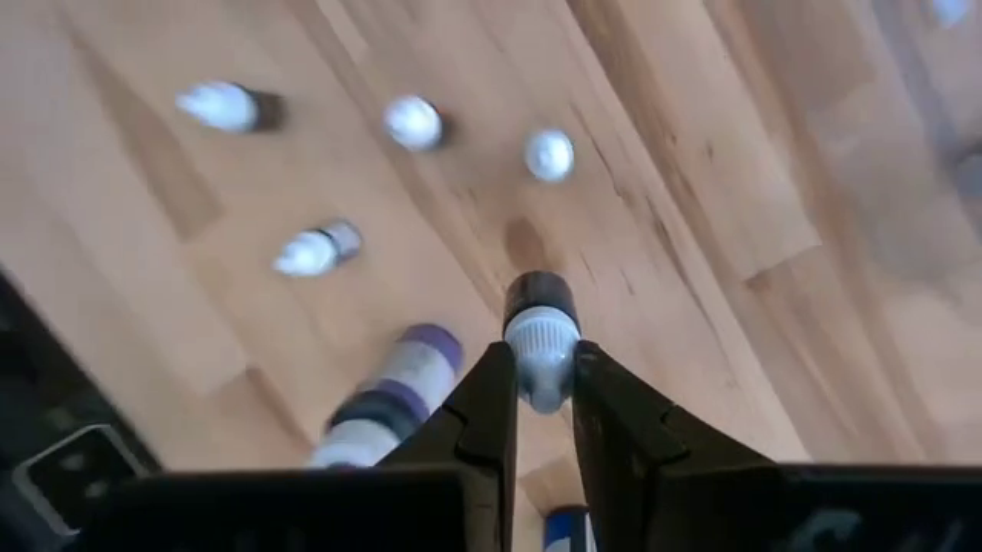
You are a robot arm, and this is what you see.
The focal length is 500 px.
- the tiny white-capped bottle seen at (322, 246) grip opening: 1.9 centimeters
